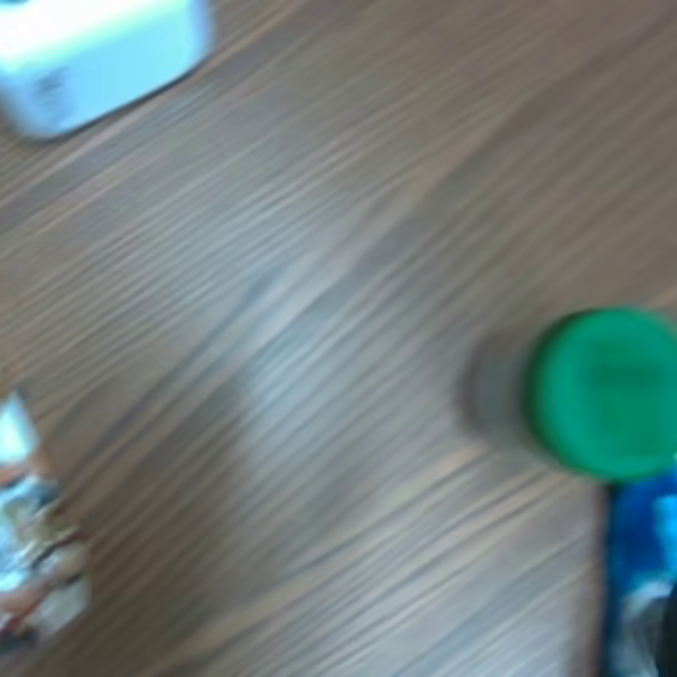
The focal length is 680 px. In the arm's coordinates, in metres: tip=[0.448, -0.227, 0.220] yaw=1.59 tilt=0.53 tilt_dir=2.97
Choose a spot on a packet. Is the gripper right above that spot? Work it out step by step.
Packet: at (671, 509)
Spot straight below the gripper: (237, 474)
Error right in the picture ≈ 0.194 m
Error up in the picture ≈ -0.013 m
Picture right, in the arm's axes = (cos(yaw), sin(yaw)) = (cos(1.59), sin(1.59)) = (-0.019, 1.000)
Picture up, in the arm's axes = (-sin(yaw), cos(yaw)) = (-1.000, -0.019)
Move = error right * picture right + error up * picture up = 0.194 * (-0.019, 1.000) + (-0.013) * (-1.000, -0.019) = (0.009, 0.194) m
Goal = tip + move = (0.448, -0.227) + (0.009, 0.194) = (0.457, -0.033) m
Length of the move = sqrt(0.009^2 + 0.194^2) = 0.194 m
Lined up (within 0.02 m)? 0.194 >= 0.02, so no
